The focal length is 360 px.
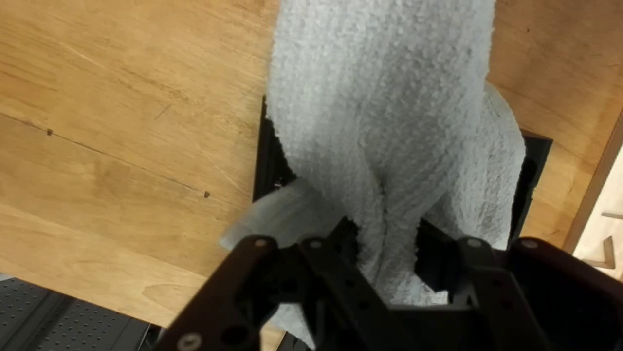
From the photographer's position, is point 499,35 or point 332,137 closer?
point 332,137

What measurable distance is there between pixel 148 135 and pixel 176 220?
0.254ft

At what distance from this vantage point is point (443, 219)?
14.8 centimetres

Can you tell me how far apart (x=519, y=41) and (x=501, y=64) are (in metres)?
0.021

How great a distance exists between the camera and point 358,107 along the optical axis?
146mm

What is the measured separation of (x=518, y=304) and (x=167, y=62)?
0.276 metres

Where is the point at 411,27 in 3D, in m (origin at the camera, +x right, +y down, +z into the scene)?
(0.038, -0.057, 0.136)

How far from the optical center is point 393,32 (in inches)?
5.42

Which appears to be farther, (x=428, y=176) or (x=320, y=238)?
(x=428, y=176)

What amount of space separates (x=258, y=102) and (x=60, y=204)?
196 mm

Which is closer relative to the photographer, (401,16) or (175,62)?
(401,16)

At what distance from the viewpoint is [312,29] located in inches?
5.61

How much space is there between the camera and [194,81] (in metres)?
0.280

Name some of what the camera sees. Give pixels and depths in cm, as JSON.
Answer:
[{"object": "box", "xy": [533, 161], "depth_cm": 16.7}]

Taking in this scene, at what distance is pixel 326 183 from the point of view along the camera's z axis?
15.3 cm

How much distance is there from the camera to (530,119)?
0.294m

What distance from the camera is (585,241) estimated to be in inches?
12.66

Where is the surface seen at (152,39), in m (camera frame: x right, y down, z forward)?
(-0.122, -0.104, 0.270)
